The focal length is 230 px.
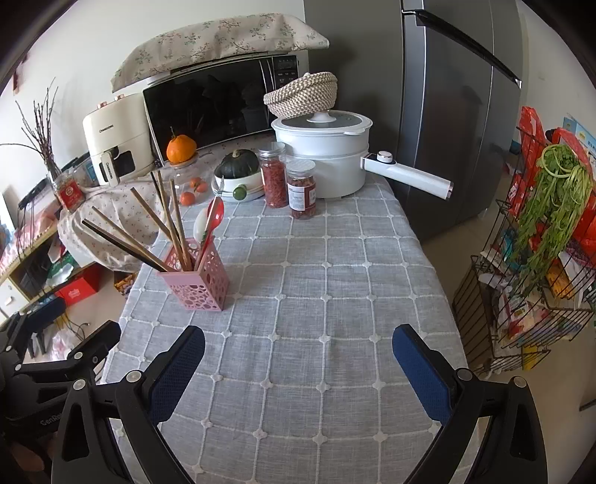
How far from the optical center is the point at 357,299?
0.344 metres

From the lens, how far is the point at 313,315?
0.332 m

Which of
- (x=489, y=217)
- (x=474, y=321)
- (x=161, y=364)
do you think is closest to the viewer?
(x=161, y=364)

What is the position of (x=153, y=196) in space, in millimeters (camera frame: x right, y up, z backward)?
(-444, 201, -576)

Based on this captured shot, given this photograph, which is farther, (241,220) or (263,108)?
(263,108)

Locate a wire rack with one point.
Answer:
(522, 283)

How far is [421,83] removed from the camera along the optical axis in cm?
35.5

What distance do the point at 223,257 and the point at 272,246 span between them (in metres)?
0.097

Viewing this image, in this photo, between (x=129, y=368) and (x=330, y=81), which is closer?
(x=129, y=368)

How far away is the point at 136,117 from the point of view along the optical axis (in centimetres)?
46.3

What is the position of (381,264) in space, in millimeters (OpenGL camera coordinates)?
(144, -4, -386)

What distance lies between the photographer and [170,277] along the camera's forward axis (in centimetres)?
28.4

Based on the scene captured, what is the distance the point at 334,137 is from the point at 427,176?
204 mm

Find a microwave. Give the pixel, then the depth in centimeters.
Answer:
(212,100), 48.0 centimeters

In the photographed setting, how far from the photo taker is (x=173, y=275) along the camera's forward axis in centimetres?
28.1

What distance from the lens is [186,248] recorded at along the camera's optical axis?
322 mm

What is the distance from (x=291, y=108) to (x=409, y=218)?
0.478 meters

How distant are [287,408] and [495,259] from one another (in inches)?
21.45

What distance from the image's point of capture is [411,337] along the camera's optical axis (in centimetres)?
9.0
